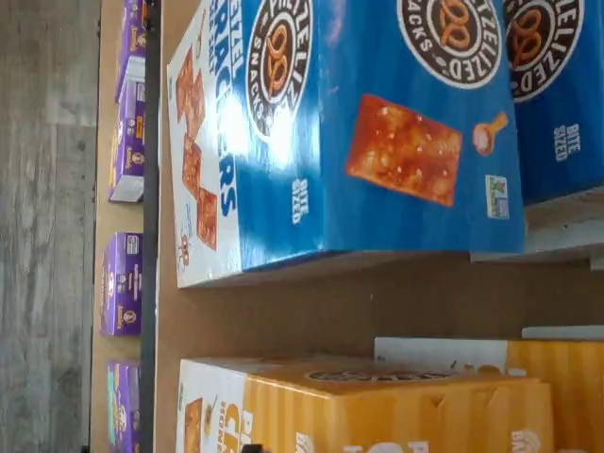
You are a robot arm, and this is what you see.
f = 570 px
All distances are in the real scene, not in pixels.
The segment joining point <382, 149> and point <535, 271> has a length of thirty-five centimetres.
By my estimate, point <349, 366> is twenty-three centimetres from the camera.
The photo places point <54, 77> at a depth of one hundred three centimetres.
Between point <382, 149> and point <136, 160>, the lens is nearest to point <382, 149>.
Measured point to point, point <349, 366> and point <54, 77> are one hundred centimetres apart.
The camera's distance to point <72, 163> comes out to one hundred two centimetres.
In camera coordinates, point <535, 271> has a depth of forty-six centimetres.
